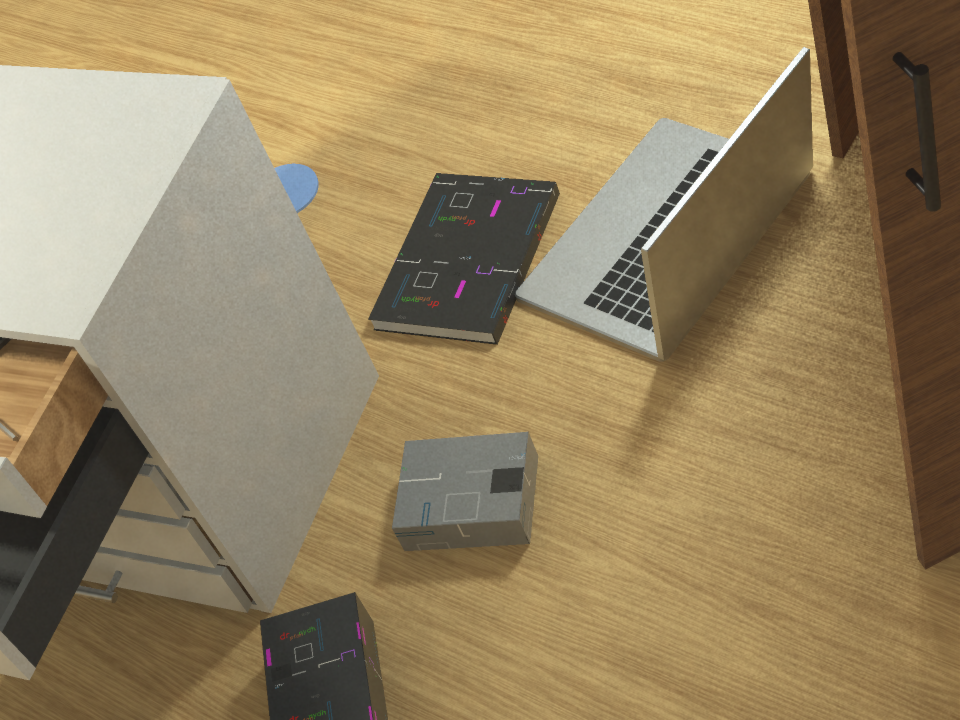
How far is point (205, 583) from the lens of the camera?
1812mm

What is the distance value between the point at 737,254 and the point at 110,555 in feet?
2.496

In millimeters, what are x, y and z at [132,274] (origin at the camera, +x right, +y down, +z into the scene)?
(-310, -76, 1555)

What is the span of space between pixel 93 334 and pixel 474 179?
29.09 inches

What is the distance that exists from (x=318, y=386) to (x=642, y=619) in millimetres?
438

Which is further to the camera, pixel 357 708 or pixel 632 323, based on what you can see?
pixel 632 323

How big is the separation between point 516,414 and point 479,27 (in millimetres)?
667

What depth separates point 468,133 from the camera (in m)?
2.230

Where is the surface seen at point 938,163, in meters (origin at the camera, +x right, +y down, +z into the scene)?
(0.337, -0.144, 1.279)

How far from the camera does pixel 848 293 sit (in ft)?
6.260

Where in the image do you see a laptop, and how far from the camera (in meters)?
[692, 236], 1.827 meters

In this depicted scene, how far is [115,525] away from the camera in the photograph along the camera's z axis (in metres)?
1.769

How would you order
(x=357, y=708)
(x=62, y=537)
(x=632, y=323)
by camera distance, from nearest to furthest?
(x=62, y=537) < (x=357, y=708) < (x=632, y=323)

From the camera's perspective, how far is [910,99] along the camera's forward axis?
48.07 inches

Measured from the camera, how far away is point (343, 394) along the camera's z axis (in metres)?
1.941

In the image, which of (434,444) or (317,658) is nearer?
(317,658)

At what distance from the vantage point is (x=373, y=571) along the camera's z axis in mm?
1846

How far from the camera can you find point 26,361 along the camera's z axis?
162.7 centimetres
